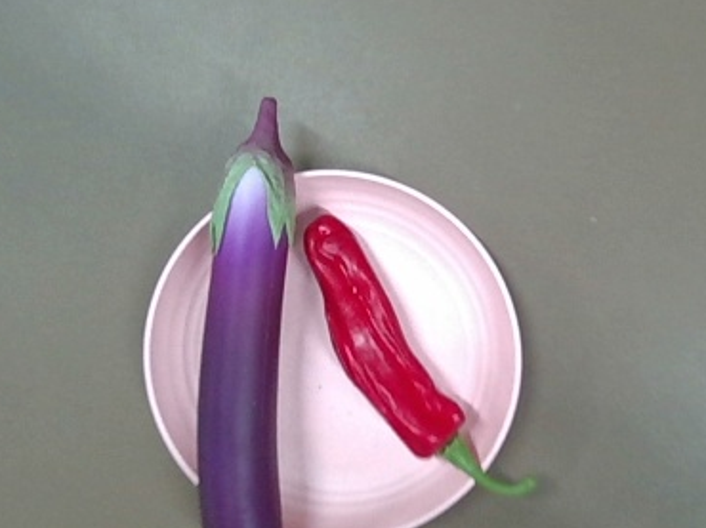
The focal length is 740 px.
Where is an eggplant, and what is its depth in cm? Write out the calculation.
Location: (245, 399)
Opposite edges: (203, 353), (279, 356)
Size in the image = √((279 - 203)² + (356 - 353)²) = 76 px
True size ≈ 3.6 cm
Distance from the camera = focal length · true size / size in the image = 740 · 3.6 / 76 = 35.1 cm
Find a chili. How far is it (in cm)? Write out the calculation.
Location: (378, 357)
Opposite edges: (304, 240), (484, 486)
Size in the image = √((484 - 304)² + (486 - 240)²) = 305 px
True size ≈ 15.9 cm
Distance from the camera = focal length · true size / size in the image = 740 · 15.9 / 305 = 38.6 cm
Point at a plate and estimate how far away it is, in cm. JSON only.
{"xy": [455, 305], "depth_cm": 40.1}
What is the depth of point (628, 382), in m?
0.415
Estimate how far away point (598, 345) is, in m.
0.413
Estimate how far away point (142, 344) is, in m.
0.412
